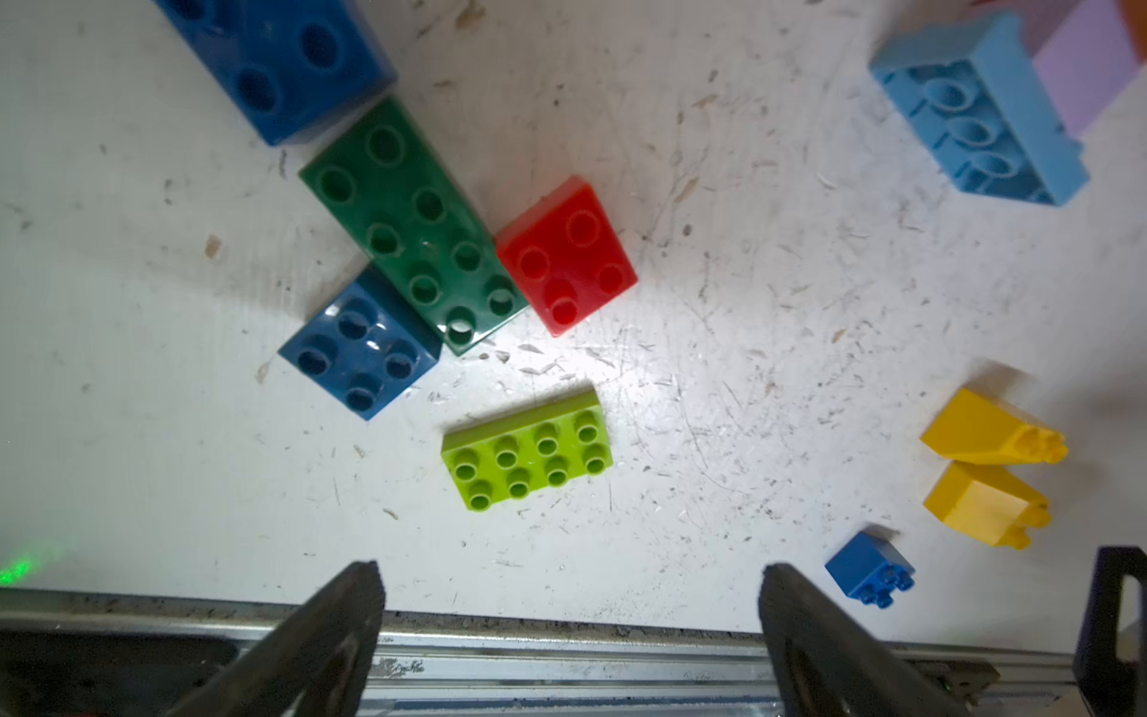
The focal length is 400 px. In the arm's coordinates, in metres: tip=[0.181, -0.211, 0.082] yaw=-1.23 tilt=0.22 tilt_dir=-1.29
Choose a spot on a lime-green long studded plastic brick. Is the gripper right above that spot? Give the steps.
Lime-green long studded plastic brick: pixel (527, 456)
Going straight down, the gripper lands at: (535, 420)
Offset right in the image ≈ -0.003 m
Offset up in the image ≈ -0.016 m
Image right, in the arm's axes = (cos(yaw), sin(yaw)) = (cos(-1.23), sin(-1.23)) = (0.334, -0.942)
Image up, in the arm's axes = (-sin(yaw), cos(yaw)) = (0.942, 0.334)
Move = offset right * image right + offset up * image up = -0.003 * (0.334, -0.942) + (-0.016) * (0.942, 0.334) = (-0.016, -0.003) m
Target = tip + move = (0.181, -0.211) + (-0.016, -0.003) = (0.165, -0.214) m
Distance to move = sqrt((-0.016)^2 + (-0.003)^2) = 0.016 m
Lined up (within 0.02 m)? 0.016 < 0.02, so yes
